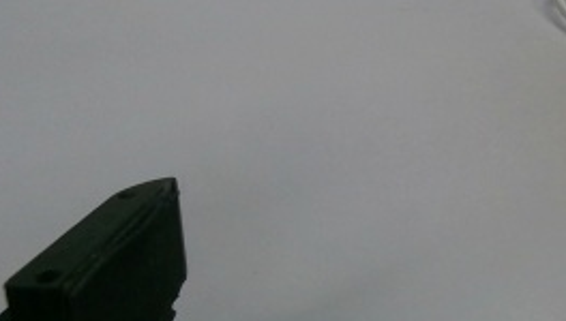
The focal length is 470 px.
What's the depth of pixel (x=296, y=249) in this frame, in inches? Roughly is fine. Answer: The depth is 8 in.
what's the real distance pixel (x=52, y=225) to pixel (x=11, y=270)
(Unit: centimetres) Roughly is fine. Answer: It's about 2 cm.
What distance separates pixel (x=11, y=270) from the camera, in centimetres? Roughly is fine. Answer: That's 18 cm.
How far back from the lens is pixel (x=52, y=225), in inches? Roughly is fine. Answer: Somewhere near 8 in.
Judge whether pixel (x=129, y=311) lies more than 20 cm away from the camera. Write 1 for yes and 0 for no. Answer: 0
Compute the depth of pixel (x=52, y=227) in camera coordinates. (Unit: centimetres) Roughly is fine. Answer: Looks like 20 cm.
